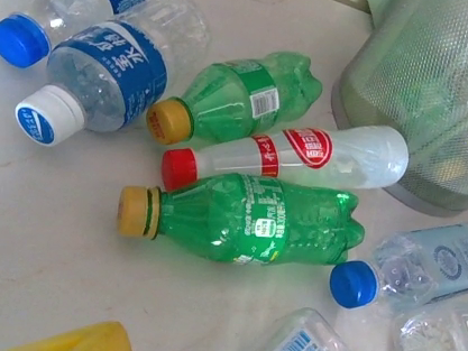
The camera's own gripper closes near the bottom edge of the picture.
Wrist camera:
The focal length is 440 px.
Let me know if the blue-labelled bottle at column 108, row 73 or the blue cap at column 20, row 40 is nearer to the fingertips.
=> The blue-labelled bottle.
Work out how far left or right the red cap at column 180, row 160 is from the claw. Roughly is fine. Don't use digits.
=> Left eighty-one millimetres.
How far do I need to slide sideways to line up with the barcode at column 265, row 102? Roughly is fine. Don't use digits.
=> Left twenty-seven millimetres.
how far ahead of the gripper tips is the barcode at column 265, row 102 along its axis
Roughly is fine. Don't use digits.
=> Two hundred fifty-nine millimetres.
